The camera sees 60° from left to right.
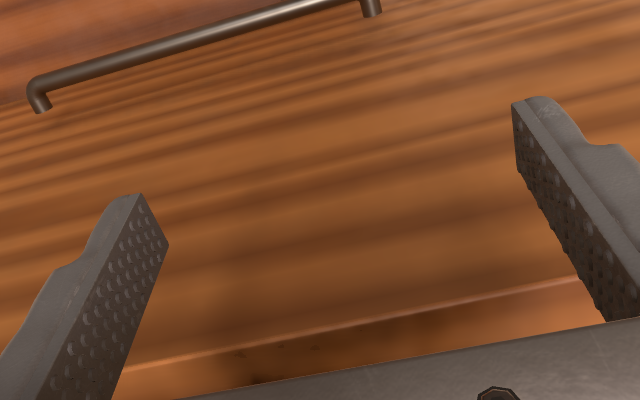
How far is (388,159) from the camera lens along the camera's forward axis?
264 millimetres

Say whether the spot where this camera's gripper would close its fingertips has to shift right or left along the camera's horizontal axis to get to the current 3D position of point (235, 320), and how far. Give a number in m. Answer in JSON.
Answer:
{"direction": "left", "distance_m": 0.031}

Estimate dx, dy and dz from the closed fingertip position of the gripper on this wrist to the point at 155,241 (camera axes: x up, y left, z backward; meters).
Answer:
(-0.018, 0.048, -0.004)

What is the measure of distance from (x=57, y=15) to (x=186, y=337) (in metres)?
0.530

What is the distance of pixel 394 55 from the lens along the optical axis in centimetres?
39.2

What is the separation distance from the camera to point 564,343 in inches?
2.50

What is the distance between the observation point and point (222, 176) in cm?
30.2

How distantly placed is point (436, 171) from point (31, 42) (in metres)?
0.550

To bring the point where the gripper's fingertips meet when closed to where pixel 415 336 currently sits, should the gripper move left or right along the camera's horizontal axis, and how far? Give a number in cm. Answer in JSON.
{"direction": "right", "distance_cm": 2.9}

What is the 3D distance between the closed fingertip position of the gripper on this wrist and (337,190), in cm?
9.8

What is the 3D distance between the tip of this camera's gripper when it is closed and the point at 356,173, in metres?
0.108

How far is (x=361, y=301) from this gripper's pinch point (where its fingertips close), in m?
0.051

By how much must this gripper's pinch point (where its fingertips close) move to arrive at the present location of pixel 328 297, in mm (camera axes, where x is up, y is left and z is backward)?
(-39, -1, -37)

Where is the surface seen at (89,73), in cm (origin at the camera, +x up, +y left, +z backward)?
(10.7, 19.4, -46.9)

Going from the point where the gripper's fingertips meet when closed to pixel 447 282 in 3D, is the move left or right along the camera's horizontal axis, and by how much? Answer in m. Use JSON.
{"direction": "right", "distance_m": 0.040}

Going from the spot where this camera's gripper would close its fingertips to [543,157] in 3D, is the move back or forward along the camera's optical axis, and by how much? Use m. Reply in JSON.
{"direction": "back", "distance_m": 0.035}

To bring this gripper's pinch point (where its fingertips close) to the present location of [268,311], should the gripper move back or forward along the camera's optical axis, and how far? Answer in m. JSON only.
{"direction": "forward", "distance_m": 0.040}

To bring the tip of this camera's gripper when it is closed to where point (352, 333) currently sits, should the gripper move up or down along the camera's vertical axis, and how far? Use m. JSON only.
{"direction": "down", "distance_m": 0.049}

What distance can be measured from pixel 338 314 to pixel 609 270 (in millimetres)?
101

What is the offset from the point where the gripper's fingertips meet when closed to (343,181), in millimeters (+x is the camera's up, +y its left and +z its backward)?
(3, -9, -104)
